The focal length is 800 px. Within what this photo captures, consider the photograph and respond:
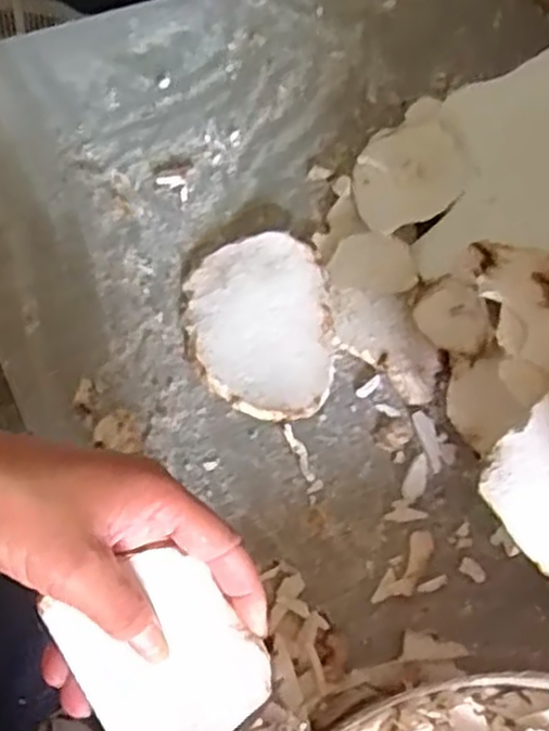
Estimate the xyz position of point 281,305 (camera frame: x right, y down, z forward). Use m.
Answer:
(0.003, -0.033, 0.466)

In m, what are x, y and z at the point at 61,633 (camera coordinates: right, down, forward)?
(-0.084, 0.106, 0.301)

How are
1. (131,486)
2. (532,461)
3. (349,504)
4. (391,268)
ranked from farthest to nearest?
(391,268), (349,504), (532,461), (131,486)

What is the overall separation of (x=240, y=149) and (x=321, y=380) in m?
0.174

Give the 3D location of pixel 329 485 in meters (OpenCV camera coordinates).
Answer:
(0.029, 0.065, 0.429)

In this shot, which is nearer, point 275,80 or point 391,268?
point 391,268

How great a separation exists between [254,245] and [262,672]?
0.257 meters

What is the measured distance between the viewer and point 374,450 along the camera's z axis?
0.444 metres

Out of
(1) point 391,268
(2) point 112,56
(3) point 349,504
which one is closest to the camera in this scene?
(3) point 349,504

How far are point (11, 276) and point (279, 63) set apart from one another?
0.236m

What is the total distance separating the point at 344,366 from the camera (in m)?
0.465

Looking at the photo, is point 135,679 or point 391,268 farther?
point 391,268

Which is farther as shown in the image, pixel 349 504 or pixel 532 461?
pixel 349 504

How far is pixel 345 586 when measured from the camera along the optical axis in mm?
402

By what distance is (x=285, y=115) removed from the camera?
550 millimetres

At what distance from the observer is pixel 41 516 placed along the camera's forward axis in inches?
10.54

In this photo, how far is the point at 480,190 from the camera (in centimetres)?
48.1

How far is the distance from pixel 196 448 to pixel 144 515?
134 millimetres

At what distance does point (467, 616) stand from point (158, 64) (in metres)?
0.399

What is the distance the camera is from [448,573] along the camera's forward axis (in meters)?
0.411

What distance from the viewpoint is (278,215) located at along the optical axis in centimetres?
51.2

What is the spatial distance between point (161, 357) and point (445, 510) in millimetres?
176

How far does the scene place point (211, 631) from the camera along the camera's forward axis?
1.047 feet
